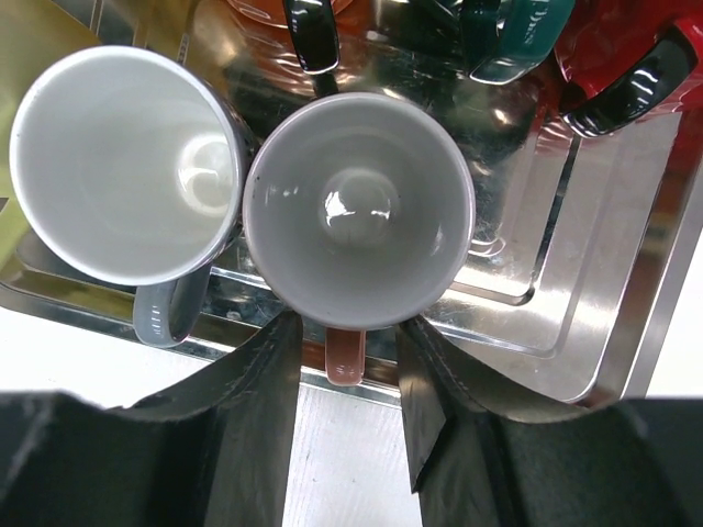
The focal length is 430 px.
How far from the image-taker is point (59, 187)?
0.14 meters

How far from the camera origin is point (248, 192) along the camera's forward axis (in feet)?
0.40

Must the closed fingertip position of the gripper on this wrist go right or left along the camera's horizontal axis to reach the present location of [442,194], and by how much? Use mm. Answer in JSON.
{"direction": "right", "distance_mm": 29}

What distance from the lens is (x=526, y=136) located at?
0.677ft

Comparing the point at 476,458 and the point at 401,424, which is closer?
the point at 476,458

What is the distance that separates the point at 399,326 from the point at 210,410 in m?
0.08

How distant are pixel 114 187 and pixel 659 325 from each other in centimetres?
25.2

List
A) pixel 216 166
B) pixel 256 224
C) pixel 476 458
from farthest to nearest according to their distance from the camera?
pixel 216 166
pixel 256 224
pixel 476 458

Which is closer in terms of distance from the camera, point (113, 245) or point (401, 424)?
point (113, 245)

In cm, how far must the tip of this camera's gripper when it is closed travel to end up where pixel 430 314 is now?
7.8

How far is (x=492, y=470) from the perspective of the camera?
0.176 ft

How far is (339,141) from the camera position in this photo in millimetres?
134

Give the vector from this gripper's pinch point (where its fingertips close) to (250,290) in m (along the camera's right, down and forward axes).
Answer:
(-0.050, -0.007, 0.066)

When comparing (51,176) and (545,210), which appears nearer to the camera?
(51,176)

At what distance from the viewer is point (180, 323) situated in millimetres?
160

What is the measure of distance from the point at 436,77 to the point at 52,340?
235 millimetres

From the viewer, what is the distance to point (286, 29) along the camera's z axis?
7.86 inches

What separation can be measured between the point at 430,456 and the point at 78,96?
141 millimetres

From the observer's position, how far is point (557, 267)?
213mm

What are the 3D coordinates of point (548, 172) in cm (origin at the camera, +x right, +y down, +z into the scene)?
(9.6, -4.7, 20.8)

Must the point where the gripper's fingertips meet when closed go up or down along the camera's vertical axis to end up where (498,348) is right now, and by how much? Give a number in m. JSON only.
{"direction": "down", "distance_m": 0.023}

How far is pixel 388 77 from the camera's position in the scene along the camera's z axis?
204 millimetres

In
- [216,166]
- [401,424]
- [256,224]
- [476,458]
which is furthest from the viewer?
[401,424]

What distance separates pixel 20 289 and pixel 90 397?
6.5cm

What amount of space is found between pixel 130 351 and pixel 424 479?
182 millimetres

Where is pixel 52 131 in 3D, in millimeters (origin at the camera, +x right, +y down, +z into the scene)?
(-92, -42, 130)

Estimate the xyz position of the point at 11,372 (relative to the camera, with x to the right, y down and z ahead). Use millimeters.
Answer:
(-178, 54, 221)
